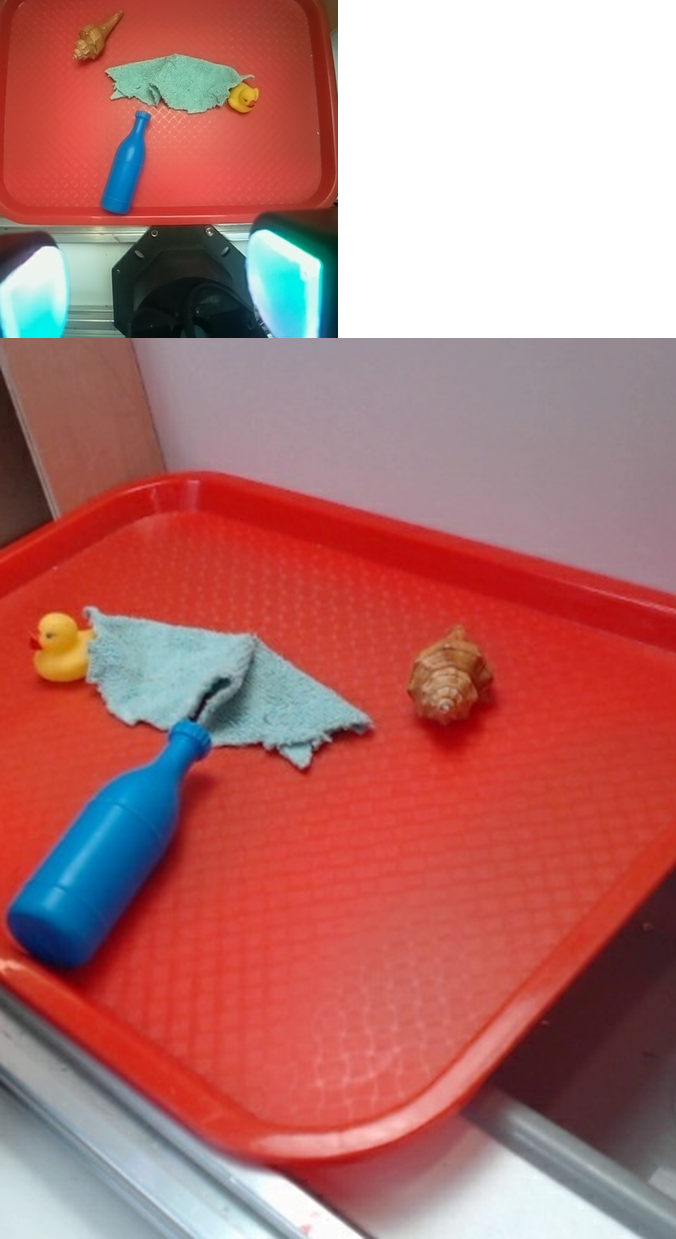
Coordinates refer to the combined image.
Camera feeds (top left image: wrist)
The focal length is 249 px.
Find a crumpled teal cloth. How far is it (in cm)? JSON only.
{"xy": [177, 83], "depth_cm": 28.0}
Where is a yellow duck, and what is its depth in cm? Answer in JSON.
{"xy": [244, 96], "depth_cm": 26.4}
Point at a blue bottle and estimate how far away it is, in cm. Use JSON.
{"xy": [126, 167], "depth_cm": 25.4}
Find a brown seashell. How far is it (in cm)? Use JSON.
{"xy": [97, 37], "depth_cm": 26.7}
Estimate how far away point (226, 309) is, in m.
0.189
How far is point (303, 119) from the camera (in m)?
0.291
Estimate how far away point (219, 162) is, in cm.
28.5
